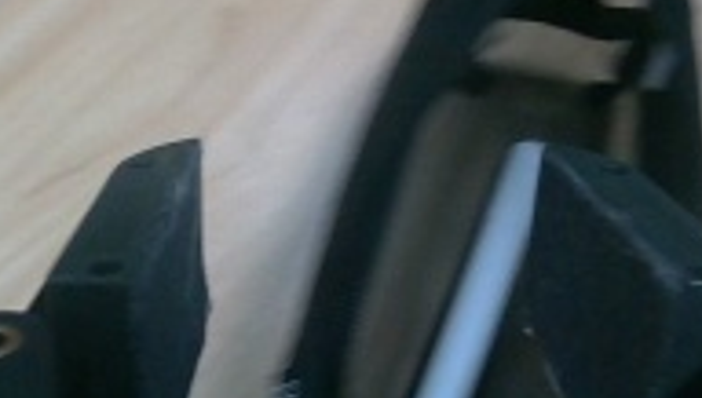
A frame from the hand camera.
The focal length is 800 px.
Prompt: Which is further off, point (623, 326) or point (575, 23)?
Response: point (575, 23)

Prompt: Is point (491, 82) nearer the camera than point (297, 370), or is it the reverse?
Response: point (297, 370)

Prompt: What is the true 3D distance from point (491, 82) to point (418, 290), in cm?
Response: 7.9 centimeters

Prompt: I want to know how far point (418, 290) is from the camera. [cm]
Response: 22.3 centimeters

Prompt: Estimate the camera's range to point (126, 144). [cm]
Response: 25.3 centimeters

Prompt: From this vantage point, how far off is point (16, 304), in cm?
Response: 22.4 centimeters

